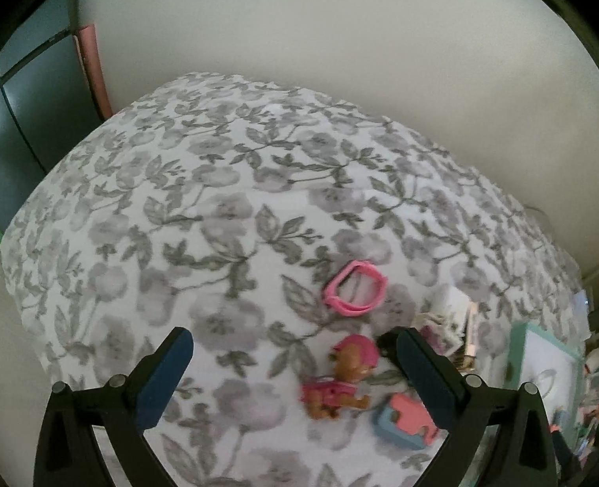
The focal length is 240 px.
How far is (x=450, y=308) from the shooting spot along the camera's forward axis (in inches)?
7.36

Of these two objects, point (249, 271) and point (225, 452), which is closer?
point (225, 452)

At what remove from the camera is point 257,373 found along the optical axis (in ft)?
0.60

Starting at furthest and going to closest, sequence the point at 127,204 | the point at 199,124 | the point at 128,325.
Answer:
1. the point at 199,124
2. the point at 127,204
3. the point at 128,325

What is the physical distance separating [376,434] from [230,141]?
41.4cm

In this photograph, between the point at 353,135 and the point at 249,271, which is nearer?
the point at 249,271

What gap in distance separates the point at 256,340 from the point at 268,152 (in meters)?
0.25

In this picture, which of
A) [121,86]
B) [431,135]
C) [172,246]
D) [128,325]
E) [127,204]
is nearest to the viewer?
[128,325]

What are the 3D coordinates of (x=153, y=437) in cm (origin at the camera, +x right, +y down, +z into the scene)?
(-13.2, 17.3, 13.4)

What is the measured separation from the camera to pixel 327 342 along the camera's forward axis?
0.20 metres

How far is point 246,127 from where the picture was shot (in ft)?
1.19

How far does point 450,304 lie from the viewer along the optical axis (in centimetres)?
20.4

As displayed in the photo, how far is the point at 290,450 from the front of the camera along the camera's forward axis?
149 millimetres

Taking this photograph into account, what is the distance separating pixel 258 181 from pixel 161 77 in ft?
2.50

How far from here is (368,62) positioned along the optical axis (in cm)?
38.0

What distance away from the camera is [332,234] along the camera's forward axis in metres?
0.27

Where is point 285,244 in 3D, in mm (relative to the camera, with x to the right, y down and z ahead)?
(-15, 1, 252)

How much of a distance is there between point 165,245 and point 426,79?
526mm

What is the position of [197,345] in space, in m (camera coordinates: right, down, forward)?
(-0.091, 0.090, 0.189)

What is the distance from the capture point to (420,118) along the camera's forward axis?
0.41 m

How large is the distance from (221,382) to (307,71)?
1.924ft

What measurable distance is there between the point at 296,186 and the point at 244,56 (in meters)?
0.47

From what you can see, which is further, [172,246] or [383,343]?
[172,246]
